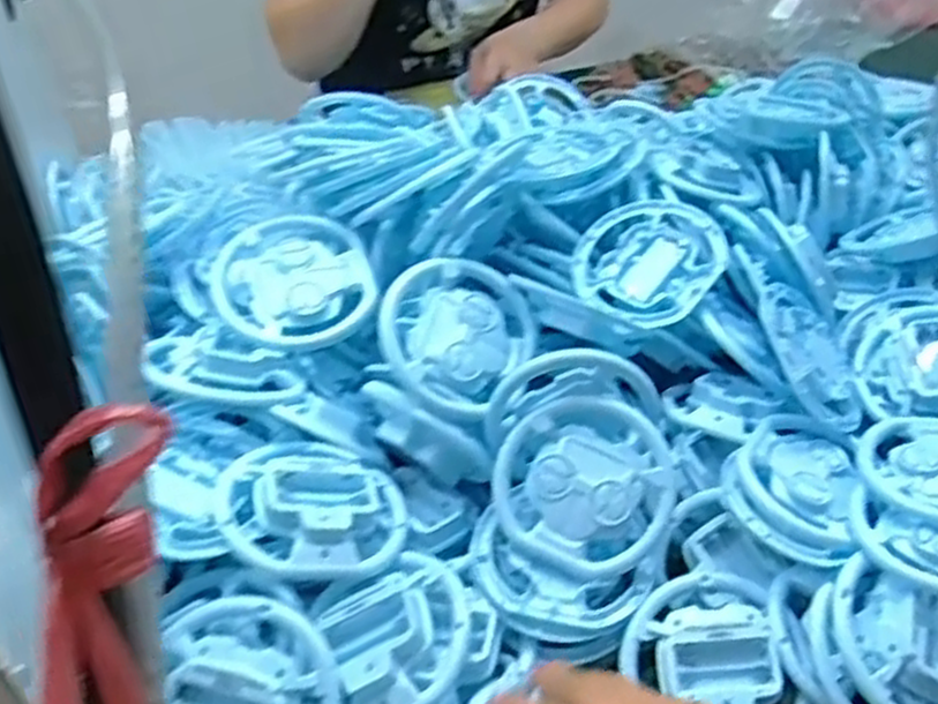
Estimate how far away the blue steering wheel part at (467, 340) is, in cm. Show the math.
Edge pixels: (394, 280), (511, 372)
True size: about 9.2 cm
Size in pixels = sqrt((511 - 394)^2 + (372 - 280)^2) = 149 px
Focal length: about 900 px
Distance = focal length * true size / size in pixels = 900 * 9.2 / 149 = 55.6 cm
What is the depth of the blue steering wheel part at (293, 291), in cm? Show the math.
Edge pixels: (208, 290), (380, 290)
True size: about 11.4 cm
Size in pixels = 380 - 208 = 172 px
Distance = focal length * true size / size in pixels = 900 * 11.4 / 172 = 59.7 cm
